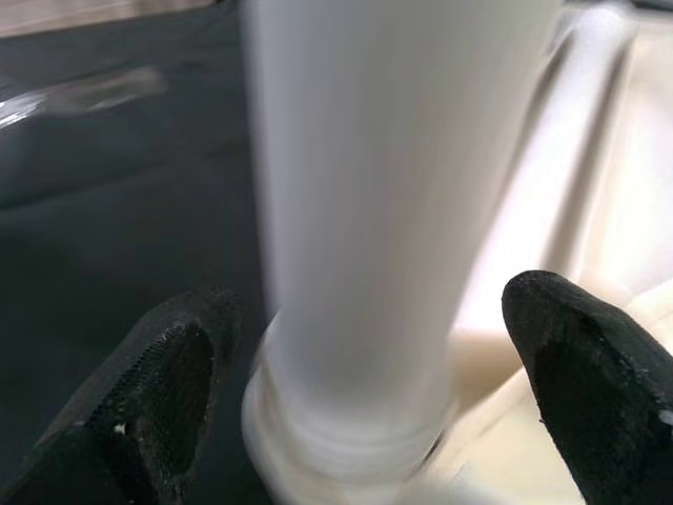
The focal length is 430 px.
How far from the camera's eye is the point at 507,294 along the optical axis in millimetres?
98

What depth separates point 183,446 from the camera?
0.073 meters

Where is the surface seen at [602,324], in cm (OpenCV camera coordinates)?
(4.4, 1.3, 7.0)

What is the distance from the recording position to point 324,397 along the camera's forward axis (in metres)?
0.101

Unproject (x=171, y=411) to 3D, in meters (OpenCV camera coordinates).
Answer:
(-0.027, 0.026, 0.068)

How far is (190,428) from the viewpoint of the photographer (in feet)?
0.246

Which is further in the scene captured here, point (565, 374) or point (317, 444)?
point (317, 444)

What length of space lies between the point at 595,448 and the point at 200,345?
0.069 meters

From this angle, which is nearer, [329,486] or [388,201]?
[388,201]

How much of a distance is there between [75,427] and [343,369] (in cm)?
5.3

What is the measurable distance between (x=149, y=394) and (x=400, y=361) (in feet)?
0.177

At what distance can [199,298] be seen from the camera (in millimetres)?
89

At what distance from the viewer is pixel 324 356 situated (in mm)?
94

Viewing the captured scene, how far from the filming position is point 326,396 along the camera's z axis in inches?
3.96

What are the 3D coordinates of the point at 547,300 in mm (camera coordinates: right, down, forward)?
(41, 10, 83)

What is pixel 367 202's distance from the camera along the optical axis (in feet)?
0.225

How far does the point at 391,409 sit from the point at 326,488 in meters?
0.030

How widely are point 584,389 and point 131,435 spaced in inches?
2.79

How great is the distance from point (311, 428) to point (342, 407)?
12mm

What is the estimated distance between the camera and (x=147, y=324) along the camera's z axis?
0.260 feet
